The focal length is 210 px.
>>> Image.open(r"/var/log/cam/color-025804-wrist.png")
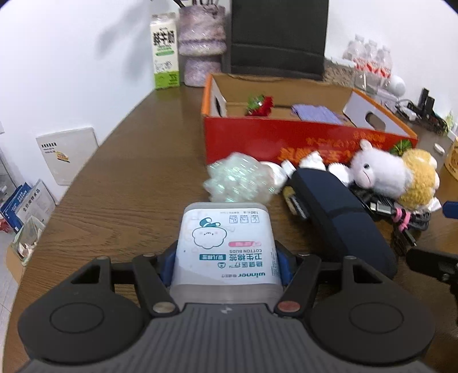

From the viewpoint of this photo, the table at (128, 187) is 24.5 cm away.
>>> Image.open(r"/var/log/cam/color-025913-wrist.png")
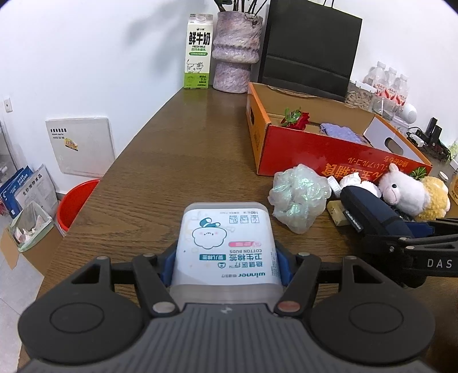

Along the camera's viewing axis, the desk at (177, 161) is 28.7 cm out.
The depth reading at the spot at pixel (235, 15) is 40.7 cm.
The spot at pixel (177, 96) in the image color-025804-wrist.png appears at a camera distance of 49.4 cm.
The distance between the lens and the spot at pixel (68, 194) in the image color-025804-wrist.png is 23.4 cm.
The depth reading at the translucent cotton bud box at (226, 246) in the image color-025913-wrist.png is 12.0 cm.
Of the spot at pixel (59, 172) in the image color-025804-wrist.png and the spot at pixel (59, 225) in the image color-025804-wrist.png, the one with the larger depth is the spot at pixel (59, 172) in the image color-025804-wrist.png.
